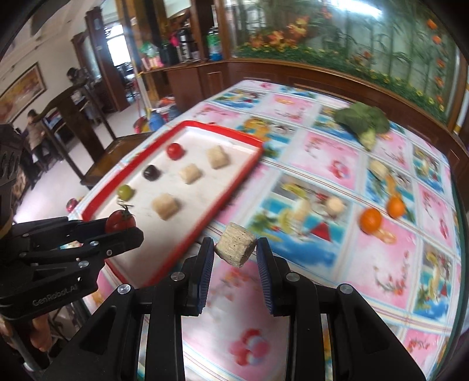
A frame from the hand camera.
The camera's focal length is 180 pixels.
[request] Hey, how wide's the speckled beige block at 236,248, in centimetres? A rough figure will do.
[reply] 2
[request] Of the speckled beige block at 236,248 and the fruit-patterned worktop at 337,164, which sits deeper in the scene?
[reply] fruit-patterned worktop
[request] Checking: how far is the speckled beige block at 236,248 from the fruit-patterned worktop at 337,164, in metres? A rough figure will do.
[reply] 0.26
